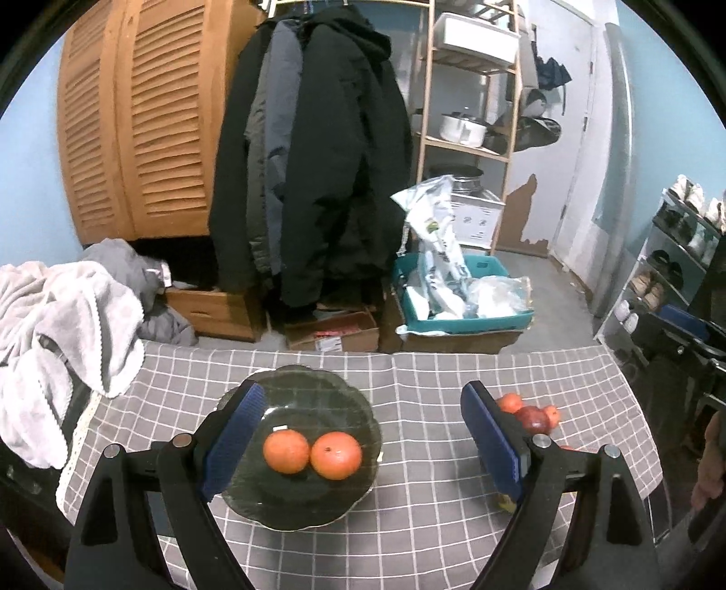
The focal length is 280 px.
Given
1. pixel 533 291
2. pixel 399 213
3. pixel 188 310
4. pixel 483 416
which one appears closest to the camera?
pixel 483 416

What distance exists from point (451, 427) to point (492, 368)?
14.9 cm

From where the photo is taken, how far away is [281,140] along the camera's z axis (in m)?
0.476

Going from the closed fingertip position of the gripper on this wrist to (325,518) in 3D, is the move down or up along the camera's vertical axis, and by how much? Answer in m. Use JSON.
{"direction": "down", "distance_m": 0.205}

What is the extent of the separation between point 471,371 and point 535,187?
5.274 ft

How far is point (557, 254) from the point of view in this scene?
1.647 m

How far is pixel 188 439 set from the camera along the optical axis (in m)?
0.063

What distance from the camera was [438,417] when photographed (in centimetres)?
39.8

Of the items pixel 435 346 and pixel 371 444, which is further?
pixel 435 346

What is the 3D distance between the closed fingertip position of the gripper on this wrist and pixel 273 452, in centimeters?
25.3

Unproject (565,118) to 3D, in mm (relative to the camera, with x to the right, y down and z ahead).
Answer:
(1287, -1182, 1084)

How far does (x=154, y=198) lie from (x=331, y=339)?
680 millimetres

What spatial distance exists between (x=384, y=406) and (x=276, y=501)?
21.2 centimetres

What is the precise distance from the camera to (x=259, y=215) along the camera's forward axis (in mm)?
560

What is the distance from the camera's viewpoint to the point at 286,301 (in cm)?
64.5

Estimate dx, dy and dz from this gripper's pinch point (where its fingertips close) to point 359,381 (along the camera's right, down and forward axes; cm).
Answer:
(-0.2, 8.7, 30.8)

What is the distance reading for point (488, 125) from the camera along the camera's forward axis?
0.694 meters

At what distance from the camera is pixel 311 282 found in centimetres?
63.6

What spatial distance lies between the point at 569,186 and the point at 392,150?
5.393ft

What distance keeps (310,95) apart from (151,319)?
782 millimetres

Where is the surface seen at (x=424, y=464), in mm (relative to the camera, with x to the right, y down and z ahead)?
(86, 216, 329)

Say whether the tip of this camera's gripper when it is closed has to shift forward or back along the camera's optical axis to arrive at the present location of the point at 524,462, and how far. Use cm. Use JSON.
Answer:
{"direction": "back", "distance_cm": 7.1}

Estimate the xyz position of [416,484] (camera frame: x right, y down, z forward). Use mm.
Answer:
(72, 231, 305)

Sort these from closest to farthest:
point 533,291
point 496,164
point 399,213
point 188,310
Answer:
point 399,213 < point 188,310 < point 496,164 < point 533,291

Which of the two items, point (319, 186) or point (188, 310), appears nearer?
point (319, 186)

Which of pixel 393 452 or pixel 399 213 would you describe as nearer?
pixel 393 452

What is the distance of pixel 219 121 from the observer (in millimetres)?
483
